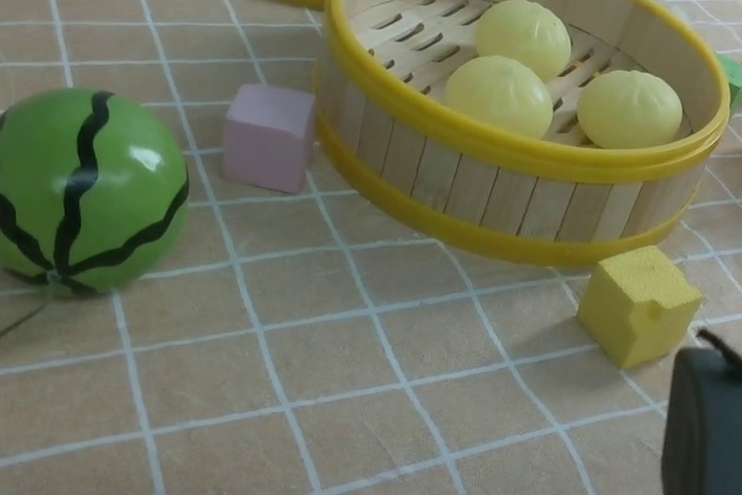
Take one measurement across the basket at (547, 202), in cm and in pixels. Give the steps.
Actual span ≈ 19.4 cm
Edge pixels: (327, 42), (704, 168)
Span in pixels = √((704 - 327)² + (168 - 42)²) = 397 px
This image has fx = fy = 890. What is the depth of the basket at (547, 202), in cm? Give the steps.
Depth = focal length × actual span / span in pixels = 890 × 19.4 / 397 = 43.5 cm
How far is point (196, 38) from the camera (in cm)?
51.0
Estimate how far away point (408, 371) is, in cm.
36.0
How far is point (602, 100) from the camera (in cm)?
46.7
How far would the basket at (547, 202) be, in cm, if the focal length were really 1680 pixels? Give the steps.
Depth = focal length × actual span / span in pixels = 1680 × 19.4 / 397 = 82.1 cm
